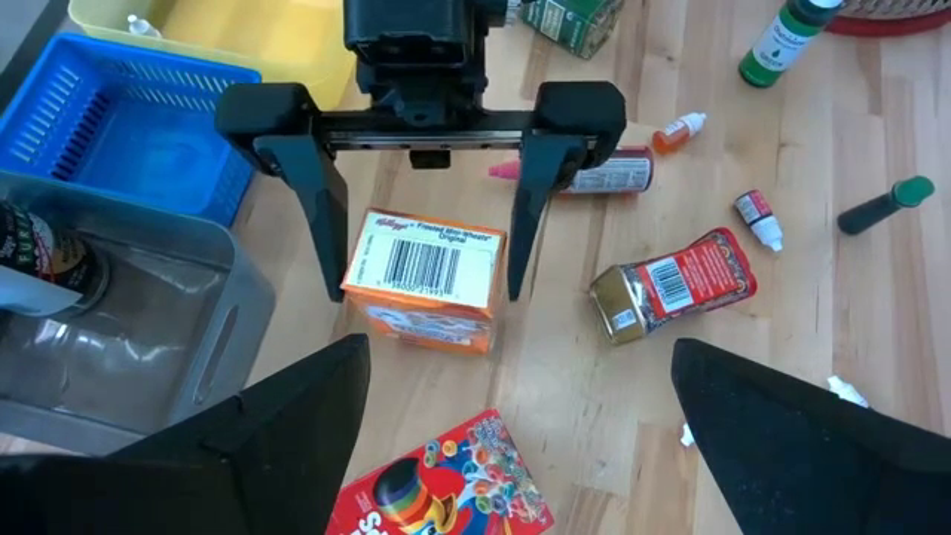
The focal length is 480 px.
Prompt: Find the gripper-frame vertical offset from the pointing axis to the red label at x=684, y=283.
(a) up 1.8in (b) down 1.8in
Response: b

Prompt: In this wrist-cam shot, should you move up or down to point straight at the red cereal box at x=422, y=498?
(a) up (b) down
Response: b

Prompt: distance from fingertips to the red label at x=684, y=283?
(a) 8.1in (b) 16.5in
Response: a

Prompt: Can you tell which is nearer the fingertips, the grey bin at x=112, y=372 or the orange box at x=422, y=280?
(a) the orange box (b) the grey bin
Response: a

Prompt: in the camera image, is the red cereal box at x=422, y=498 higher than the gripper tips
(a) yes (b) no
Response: b

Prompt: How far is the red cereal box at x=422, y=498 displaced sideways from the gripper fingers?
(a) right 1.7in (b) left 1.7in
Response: b

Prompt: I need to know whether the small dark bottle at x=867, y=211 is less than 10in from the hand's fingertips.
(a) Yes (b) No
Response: b

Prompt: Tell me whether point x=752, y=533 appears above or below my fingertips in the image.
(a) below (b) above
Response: a

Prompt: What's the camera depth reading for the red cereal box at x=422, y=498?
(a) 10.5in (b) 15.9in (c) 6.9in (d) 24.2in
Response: a

